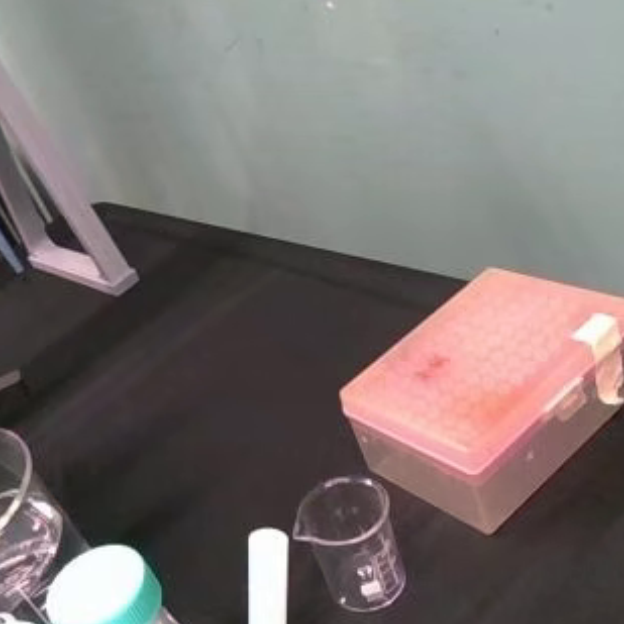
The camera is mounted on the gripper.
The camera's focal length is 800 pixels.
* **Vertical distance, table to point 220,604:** 0.0 cm
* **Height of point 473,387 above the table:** 5.2 cm
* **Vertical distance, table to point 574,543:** 0.0 cm
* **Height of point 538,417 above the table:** 4.4 cm
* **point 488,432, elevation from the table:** 5.1 cm
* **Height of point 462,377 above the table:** 5.3 cm
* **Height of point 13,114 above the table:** 16.2 cm
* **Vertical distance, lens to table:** 29.2 cm
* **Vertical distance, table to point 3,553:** 10.5 cm
